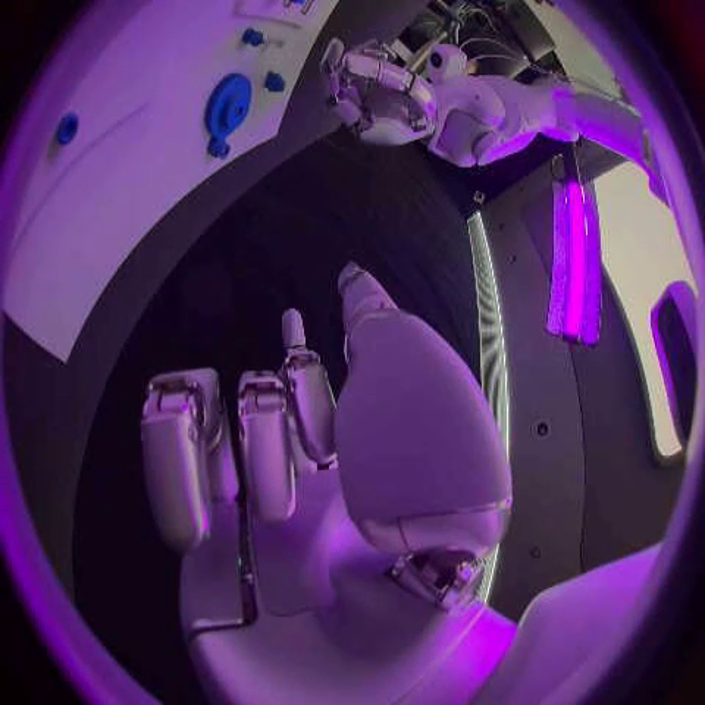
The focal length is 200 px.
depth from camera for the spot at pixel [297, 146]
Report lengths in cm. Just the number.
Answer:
37.7
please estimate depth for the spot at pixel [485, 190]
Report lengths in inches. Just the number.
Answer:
70.2
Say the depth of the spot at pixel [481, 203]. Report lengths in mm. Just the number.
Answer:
1921
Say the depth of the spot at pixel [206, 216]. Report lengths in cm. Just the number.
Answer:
23.7
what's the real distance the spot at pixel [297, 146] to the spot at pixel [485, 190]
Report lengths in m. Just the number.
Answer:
2.615
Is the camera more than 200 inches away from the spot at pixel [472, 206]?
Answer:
No
